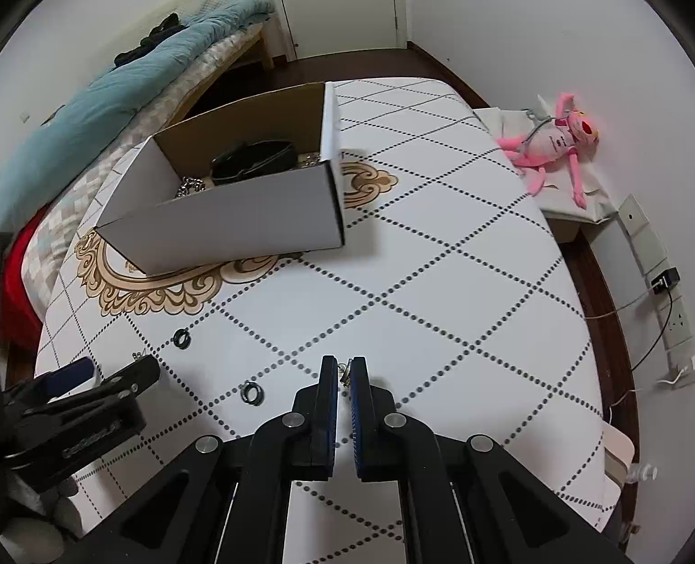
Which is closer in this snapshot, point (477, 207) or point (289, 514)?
point (289, 514)

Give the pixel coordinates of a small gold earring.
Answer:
[344,377]

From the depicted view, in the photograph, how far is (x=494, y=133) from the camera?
615 millimetres

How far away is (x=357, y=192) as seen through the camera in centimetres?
20.7

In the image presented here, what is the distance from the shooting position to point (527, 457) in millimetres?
107

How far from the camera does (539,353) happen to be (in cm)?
13.4

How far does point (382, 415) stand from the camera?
3.13 inches

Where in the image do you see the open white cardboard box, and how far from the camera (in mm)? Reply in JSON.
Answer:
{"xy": [236, 221], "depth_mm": 151}

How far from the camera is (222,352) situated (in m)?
0.157

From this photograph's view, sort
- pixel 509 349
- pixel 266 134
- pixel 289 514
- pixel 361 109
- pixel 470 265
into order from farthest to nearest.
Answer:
pixel 361 109
pixel 266 134
pixel 470 265
pixel 509 349
pixel 289 514

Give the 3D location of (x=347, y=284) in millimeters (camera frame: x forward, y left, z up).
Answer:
(170, 0, -1)

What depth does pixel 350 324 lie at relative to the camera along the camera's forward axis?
0.518ft

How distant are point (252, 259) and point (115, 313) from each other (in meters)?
0.142

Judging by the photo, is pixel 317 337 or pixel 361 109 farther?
pixel 361 109

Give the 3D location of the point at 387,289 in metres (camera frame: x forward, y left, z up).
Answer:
(0.166, -0.024, -0.004)

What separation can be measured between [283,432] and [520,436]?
0.421 feet

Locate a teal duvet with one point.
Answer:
(96,112)

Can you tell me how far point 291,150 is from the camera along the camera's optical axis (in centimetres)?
20.7

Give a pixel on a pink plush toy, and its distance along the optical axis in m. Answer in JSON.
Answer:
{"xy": [554, 144], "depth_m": 0.482}

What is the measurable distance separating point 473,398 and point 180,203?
0.193 metres

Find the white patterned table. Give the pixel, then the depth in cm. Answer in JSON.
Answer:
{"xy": [459, 280], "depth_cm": 16.3}

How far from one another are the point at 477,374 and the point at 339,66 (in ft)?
6.349
